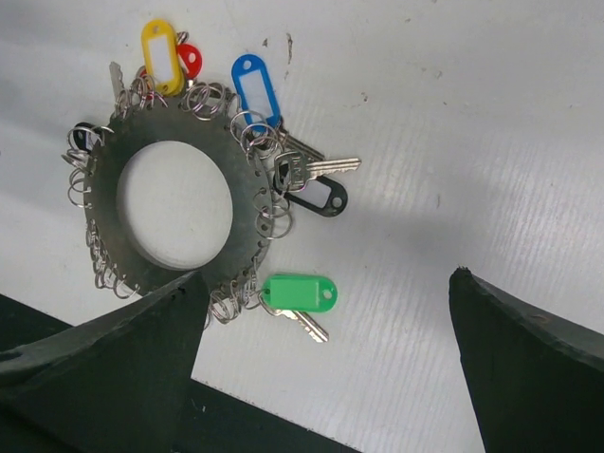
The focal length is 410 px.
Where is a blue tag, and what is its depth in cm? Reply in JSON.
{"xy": [250, 73], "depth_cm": 25.1}
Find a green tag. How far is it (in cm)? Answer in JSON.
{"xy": [295, 292], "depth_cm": 25.6}
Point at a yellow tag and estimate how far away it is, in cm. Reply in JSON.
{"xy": [157, 37], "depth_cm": 25.9}
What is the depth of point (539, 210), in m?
0.22
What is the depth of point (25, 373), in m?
0.06
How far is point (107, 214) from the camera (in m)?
0.29
